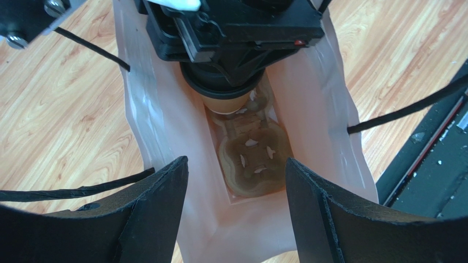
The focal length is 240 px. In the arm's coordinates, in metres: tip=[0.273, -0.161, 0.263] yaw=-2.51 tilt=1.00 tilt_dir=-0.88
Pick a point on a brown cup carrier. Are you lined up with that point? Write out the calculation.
Brown cup carrier: at (254, 150)
Going straight down, the gripper lands at: (250, 164)
Gap right in the image ≈ 0.006 m
Gap up in the image ≈ 0.023 m
Image right, in the arm's axes = (cos(yaw), sin(yaw)) = (cos(-2.51), sin(-2.51)) = (-0.807, -0.590)
Image up, in the arm's axes = (-sin(yaw), cos(yaw)) = (0.590, -0.807)
Move = gap right × image right + gap up × image up = 0.006 × (-0.807, -0.590) + 0.023 × (0.590, -0.807) = (0.009, -0.022) m
Goal = tip + move = (0.273, -0.161) + (0.009, -0.022) = (0.282, -0.183) m
Distance to move = √(0.009² + (-0.022)²) = 0.024 m
Lined up (within 0.02 m)? 0.024 ≥ 0.02, so no
